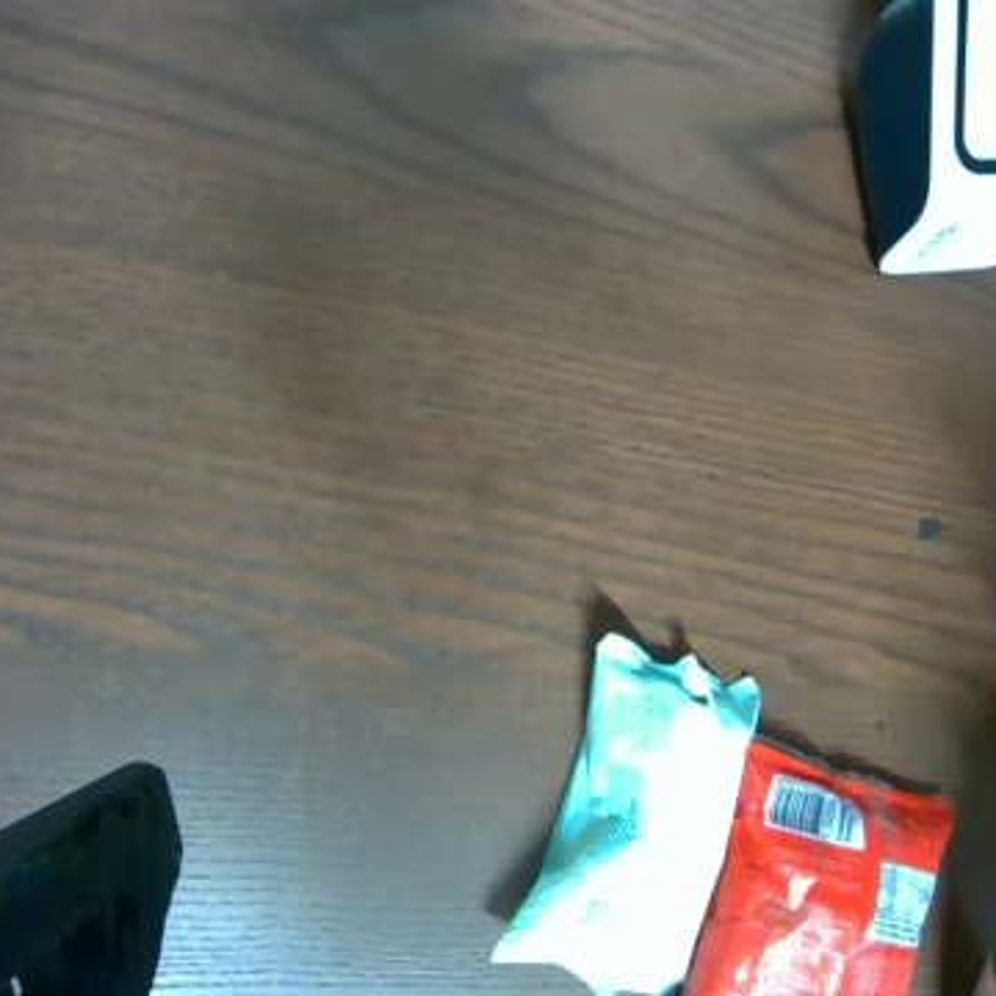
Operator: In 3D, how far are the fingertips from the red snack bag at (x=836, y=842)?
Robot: 30.4 cm
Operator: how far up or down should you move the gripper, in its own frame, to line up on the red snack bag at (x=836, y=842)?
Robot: down by 21.2 cm
